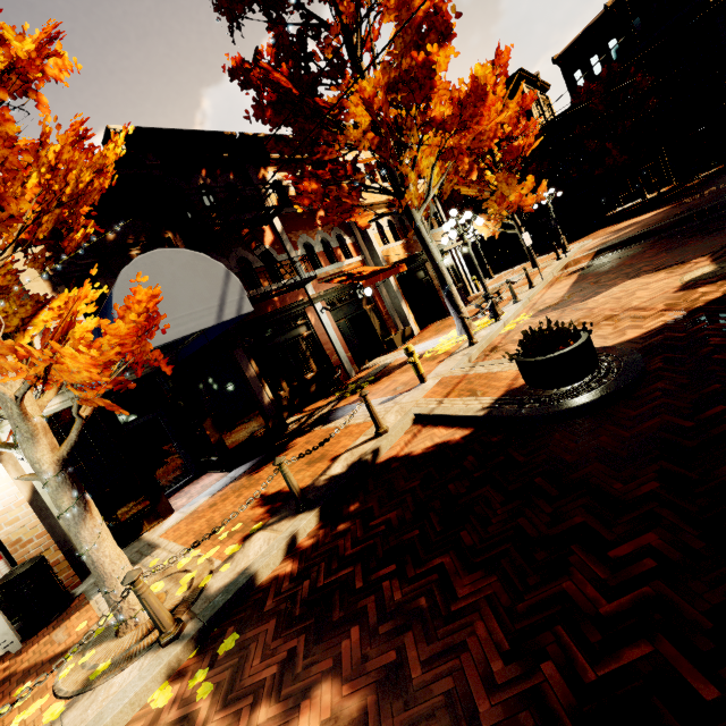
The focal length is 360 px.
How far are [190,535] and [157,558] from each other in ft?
1.84

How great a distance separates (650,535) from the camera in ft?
8.57

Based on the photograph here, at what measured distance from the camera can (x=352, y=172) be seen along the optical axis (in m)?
12.3

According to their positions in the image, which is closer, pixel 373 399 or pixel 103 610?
pixel 103 610

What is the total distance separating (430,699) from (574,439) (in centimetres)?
294

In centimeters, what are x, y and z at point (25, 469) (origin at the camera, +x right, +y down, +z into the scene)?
(-609, 191, 655)

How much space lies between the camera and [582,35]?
2950cm

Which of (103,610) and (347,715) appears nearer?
(347,715)

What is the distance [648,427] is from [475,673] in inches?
116

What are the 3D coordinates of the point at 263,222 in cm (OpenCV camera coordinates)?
(-341, -482, 1248)

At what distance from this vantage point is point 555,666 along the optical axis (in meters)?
2.13

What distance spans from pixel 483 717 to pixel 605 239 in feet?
70.6

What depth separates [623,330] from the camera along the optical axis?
6371 millimetres

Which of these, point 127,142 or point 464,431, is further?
point 127,142

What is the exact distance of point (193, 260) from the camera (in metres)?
5.52

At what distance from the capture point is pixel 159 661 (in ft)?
11.6

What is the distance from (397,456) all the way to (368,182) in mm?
14753

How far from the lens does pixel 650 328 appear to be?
5.94m

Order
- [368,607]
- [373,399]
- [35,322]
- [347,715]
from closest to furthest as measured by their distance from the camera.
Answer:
1. [347,715]
2. [368,607]
3. [35,322]
4. [373,399]

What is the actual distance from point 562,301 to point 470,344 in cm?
320

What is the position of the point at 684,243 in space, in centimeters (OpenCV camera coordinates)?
(905, -337, 1021)

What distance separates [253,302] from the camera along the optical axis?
11.2 metres

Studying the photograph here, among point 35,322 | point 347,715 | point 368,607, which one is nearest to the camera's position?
point 347,715
